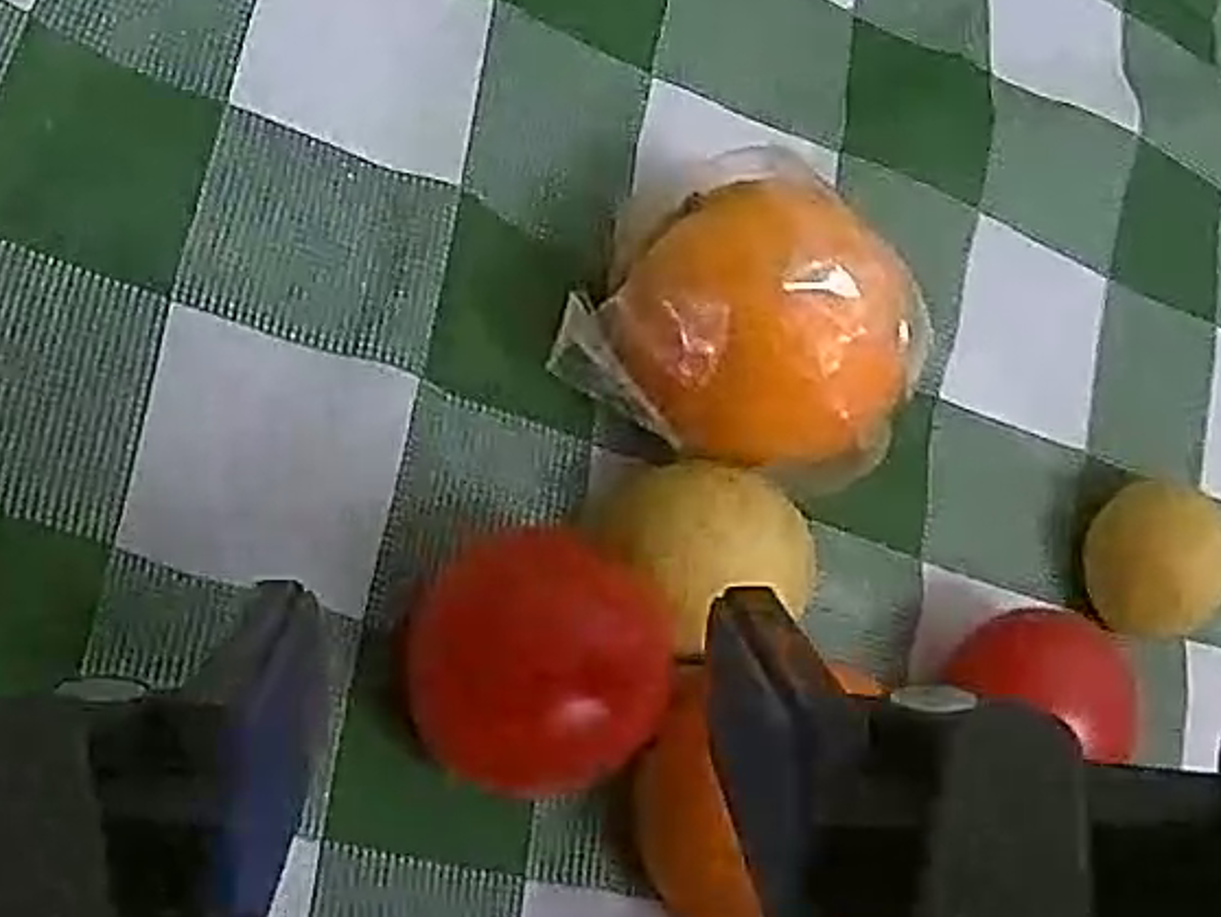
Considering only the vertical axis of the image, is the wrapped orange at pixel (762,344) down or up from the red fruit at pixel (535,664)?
Up
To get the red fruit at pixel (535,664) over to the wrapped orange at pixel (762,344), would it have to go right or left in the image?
Right
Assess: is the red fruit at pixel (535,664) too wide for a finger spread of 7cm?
No
